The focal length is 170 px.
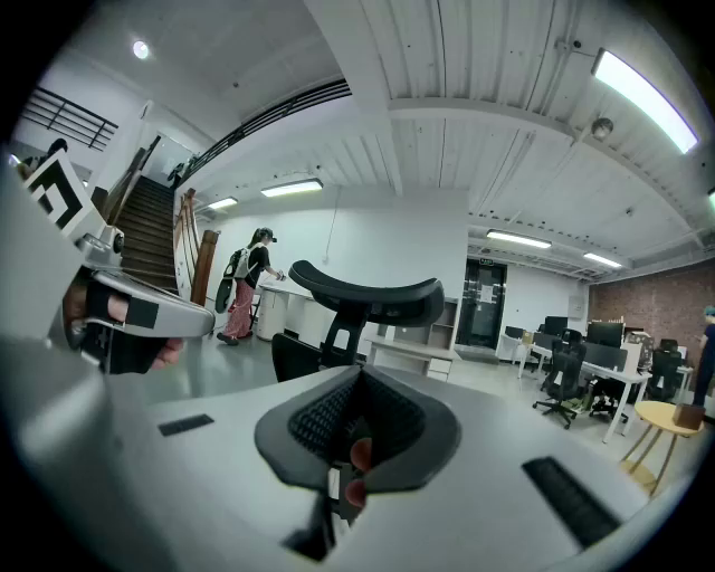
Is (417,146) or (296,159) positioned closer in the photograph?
(417,146)

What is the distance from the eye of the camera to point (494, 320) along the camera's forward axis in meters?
3.95

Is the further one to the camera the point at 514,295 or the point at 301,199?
the point at 514,295

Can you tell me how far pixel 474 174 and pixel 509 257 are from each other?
3.17m

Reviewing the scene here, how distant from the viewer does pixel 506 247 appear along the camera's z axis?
3.25 m

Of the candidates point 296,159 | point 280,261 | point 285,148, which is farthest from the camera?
point 280,261

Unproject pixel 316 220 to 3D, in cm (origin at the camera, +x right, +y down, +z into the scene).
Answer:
(-72.3, -105.8, 267.9)

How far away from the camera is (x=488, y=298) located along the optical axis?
406.1 cm

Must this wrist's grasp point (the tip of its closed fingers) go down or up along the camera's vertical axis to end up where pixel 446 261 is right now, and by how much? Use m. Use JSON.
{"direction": "up", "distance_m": 0.331}

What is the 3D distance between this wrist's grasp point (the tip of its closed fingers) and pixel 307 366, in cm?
36.5

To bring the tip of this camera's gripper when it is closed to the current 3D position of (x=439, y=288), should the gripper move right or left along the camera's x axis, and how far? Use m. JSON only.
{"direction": "right", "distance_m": 0.153}

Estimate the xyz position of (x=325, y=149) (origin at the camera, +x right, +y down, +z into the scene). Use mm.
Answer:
(-453, -1780, 1862)

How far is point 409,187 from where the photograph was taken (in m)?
2.27

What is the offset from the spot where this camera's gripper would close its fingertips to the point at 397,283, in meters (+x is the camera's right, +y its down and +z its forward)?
(0.486, -0.062, 2.041)

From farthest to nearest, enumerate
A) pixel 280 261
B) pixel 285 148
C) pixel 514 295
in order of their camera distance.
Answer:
pixel 514 295
pixel 280 261
pixel 285 148

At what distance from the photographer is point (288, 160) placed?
2100 mm

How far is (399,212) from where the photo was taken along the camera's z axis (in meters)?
2.27

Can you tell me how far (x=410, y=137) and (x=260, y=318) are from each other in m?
3.00

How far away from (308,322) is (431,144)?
2.57 meters

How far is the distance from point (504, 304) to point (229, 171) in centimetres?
700.4

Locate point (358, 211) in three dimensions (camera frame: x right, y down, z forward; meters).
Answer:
(-0.030, -1.104, 2.464)

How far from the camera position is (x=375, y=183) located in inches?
96.40

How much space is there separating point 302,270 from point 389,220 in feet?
7.27

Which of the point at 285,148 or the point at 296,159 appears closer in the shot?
the point at 285,148

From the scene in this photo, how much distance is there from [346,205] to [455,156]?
65.89 inches

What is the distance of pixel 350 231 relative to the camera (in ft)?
8.05

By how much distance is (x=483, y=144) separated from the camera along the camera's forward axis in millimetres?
1257
